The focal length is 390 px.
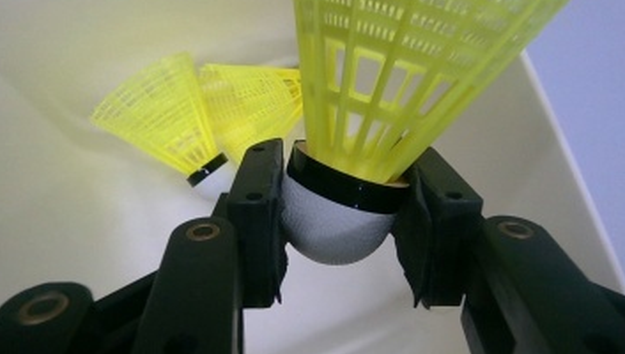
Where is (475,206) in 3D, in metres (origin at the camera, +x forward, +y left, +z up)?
(0.080, -0.034, -0.006)

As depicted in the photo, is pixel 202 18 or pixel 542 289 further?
pixel 202 18

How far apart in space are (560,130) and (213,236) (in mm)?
281

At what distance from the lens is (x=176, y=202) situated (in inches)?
9.35

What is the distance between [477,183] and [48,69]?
0.937 ft

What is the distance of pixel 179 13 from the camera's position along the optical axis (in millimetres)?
245

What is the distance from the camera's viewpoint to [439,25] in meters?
0.070

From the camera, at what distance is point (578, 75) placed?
0.280 m

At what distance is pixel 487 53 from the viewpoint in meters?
0.072

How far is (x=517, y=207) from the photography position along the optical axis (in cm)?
26.1

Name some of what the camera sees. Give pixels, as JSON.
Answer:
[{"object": "yellow shuttlecock", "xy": [413, 71]}]

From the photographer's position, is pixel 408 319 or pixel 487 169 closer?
pixel 408 319

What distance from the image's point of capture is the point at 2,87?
0.781ft

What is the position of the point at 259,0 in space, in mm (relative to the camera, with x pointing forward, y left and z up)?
(243, 33, 111)

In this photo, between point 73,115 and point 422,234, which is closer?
point 422,234

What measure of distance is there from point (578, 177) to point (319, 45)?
0.871ft

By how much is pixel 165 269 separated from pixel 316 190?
0.127 ft

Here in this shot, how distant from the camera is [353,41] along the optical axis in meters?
0.076
